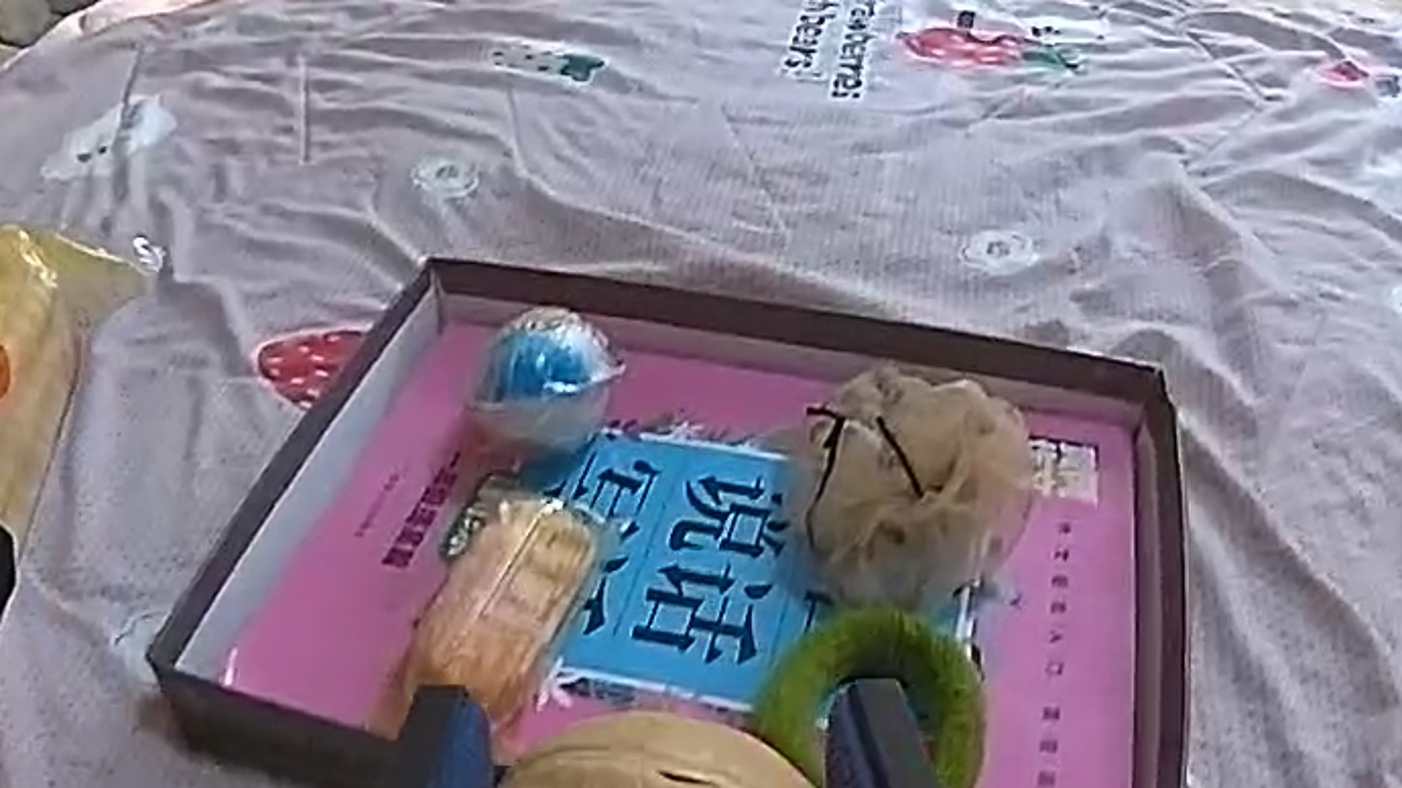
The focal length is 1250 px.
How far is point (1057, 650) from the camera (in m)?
0.39
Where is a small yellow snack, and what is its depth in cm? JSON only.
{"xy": [490, 624], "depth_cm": 36.8}
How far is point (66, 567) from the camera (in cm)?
41.6
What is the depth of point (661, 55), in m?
0.73
